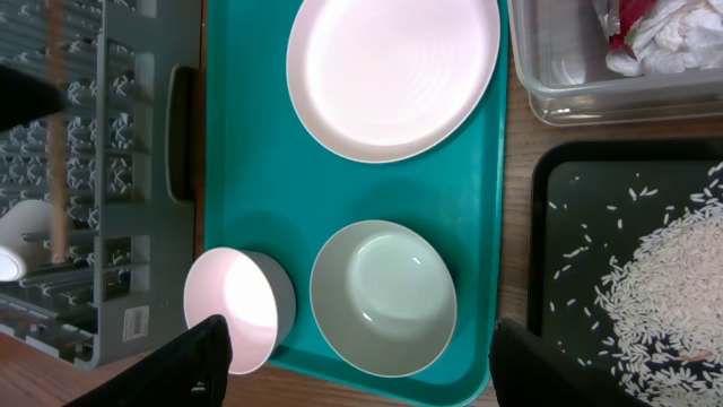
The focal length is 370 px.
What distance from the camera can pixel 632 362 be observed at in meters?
0.248

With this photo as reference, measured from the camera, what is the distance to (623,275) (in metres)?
0.249

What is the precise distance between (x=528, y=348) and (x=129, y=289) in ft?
1.347

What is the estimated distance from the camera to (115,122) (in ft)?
1.168

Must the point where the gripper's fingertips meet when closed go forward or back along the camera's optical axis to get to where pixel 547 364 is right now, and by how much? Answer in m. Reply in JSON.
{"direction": "back", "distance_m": 0.028}

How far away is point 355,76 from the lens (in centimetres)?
32.9

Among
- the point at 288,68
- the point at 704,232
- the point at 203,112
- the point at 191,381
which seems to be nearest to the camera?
the point at 191,381

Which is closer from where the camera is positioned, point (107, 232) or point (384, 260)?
point (384, 260)

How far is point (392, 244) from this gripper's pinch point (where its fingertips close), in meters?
0.220

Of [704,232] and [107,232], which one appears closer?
[704,232]

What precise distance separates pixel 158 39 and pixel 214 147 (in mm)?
123

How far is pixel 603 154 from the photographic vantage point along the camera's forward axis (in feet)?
0.828

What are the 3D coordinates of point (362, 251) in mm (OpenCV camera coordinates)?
(3, 43, 322)

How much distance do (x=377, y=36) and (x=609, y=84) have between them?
20.2 cm

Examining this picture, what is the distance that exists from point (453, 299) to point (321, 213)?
0.145 metres

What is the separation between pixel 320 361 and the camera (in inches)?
13.95

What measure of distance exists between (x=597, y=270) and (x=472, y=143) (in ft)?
0.418

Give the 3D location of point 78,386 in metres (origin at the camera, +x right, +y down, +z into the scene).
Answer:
(-0.429, 0.283, 0.557)

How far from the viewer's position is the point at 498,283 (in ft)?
0.933

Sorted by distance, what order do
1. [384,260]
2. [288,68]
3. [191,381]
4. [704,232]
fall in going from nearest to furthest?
[191,381], [704,232], [384,260], [288,68]

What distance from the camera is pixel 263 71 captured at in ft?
1.248

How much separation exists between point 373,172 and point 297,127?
0.094 meters

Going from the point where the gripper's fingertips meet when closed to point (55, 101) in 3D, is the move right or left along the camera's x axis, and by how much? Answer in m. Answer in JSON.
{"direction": "left", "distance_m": 0.208}

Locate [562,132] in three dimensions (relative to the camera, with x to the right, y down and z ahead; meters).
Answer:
(0.148, -0.050, 0.264)

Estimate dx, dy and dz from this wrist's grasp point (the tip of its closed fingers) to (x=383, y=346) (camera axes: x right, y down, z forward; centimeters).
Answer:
(2.2, 8.8, 21.5)

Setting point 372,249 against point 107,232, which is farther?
point 107,232

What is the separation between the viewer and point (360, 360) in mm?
302
